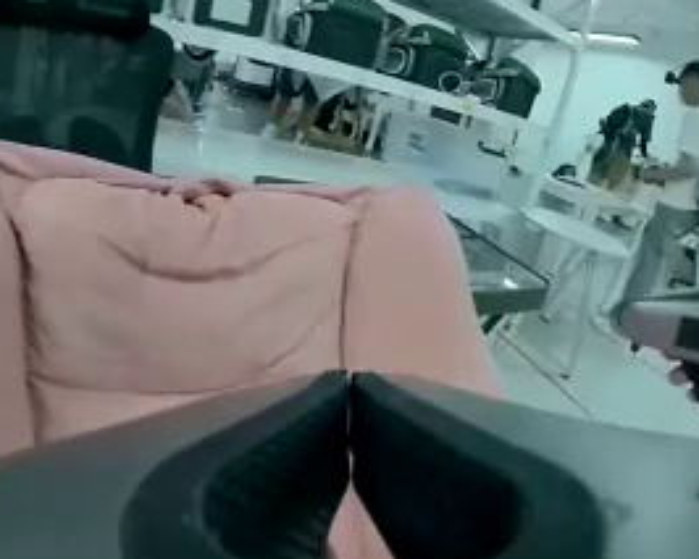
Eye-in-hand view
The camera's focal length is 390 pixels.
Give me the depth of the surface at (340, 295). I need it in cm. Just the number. 51.6
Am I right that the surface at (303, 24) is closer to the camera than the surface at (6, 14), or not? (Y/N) N
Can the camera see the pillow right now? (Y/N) Y
